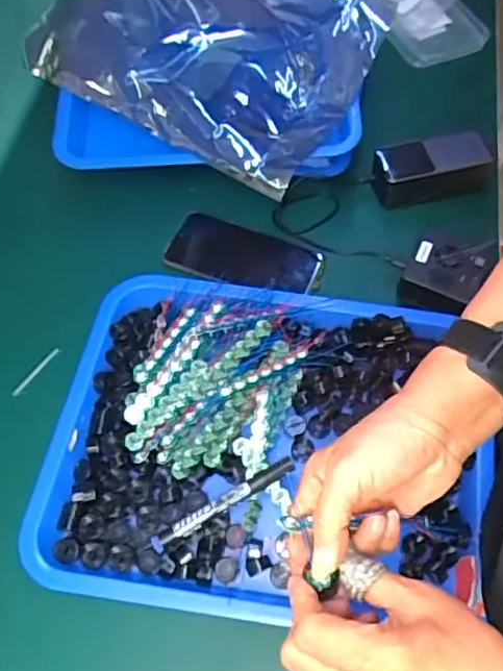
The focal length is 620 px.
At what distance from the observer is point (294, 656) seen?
308 mm

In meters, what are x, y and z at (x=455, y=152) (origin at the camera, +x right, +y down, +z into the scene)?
(0.230, -0.205, 0.680)

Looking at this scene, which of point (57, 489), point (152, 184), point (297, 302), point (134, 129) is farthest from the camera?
point (152, 184)

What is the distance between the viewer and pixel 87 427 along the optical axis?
57.4cm

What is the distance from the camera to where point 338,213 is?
71.1cm

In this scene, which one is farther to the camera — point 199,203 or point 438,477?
point 199,203

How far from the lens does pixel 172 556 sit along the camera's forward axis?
51.6 centimetres

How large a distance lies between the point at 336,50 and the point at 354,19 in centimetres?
4.4

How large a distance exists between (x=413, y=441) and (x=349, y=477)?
0.042 metres

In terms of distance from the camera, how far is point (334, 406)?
58.0cm

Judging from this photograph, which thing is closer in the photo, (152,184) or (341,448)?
(341,448)

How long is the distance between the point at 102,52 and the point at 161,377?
1.214 feet

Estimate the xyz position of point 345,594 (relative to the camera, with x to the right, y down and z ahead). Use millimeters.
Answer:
(53, 147, 344)

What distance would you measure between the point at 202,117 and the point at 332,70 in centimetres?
15.8

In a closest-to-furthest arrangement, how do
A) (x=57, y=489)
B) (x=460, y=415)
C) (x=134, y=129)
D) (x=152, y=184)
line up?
(x=460, y=415) → (x=57, y=489) → (x=134, y=129) → (x=152, y=184)

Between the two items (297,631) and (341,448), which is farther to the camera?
(341,448)

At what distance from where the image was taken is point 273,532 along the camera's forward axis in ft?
1.724

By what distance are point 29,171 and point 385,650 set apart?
60.9 cm

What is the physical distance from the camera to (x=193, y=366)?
55.8 centimetres

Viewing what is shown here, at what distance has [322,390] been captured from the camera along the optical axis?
0.583m

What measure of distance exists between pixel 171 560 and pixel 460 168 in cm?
50.2

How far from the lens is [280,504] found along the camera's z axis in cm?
53.6

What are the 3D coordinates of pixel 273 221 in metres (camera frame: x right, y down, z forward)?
(0.026, -0.127, 0.696)
